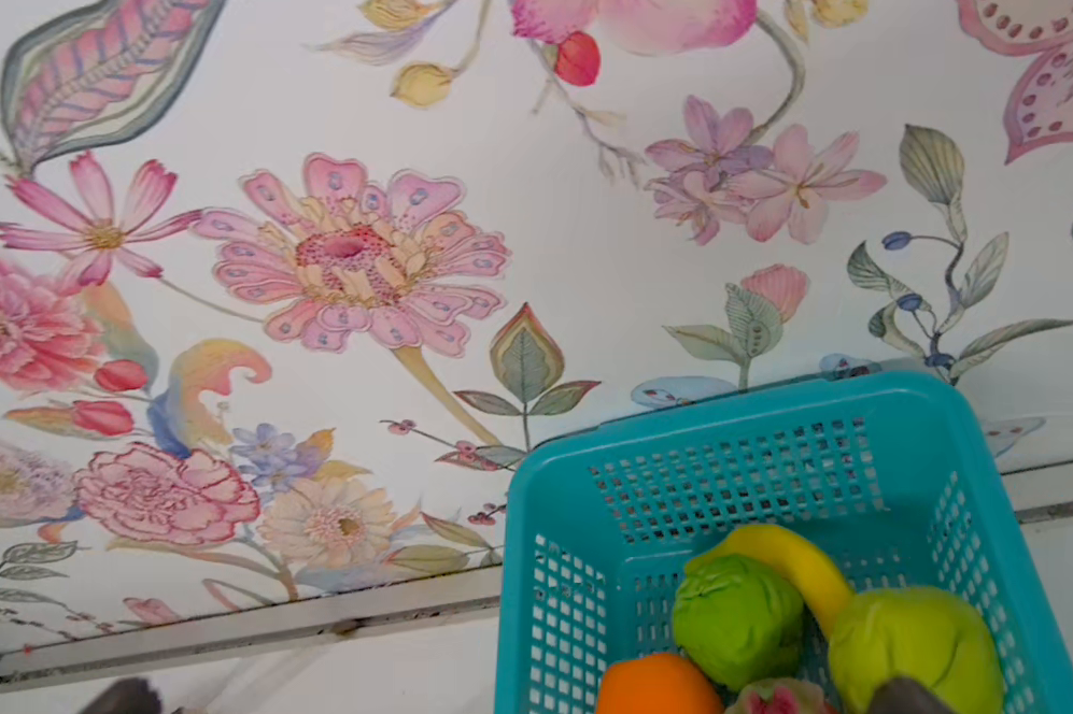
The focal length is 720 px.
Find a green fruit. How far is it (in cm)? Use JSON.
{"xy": [736, 626], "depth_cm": 39.4}
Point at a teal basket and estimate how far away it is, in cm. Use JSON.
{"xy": [858, 460], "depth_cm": 42.1}
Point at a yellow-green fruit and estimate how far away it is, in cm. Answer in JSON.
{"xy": [915, 634], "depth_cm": 33.0}
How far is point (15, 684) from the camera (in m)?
0.76
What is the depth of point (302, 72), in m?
0.29
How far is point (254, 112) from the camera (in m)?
0.30
